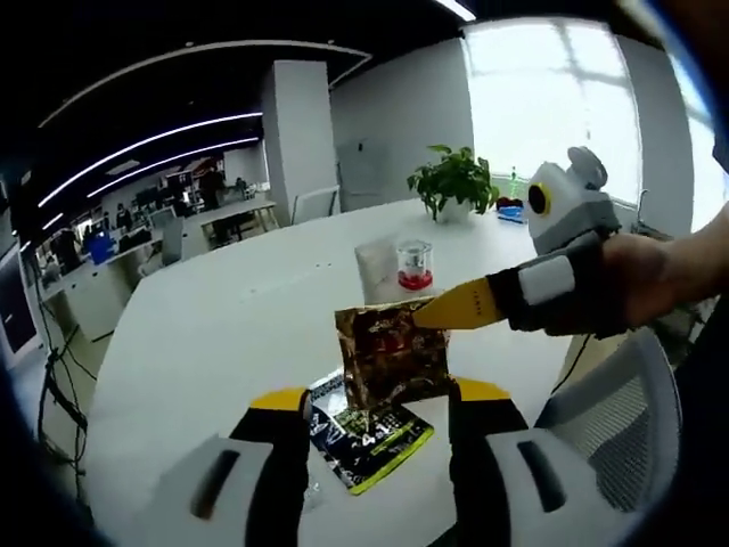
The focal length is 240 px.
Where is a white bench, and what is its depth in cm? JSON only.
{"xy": [216, 332], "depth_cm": 40.9}
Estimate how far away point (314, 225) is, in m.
1.118
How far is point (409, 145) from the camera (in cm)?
264.0
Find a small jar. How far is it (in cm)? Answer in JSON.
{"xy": [414, 263], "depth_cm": 28.4}
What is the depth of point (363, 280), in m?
0.248
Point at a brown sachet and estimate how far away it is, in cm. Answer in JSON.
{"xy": [392, 356], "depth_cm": 13.6}
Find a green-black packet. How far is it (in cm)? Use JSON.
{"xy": [371, 432], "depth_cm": 22.9}
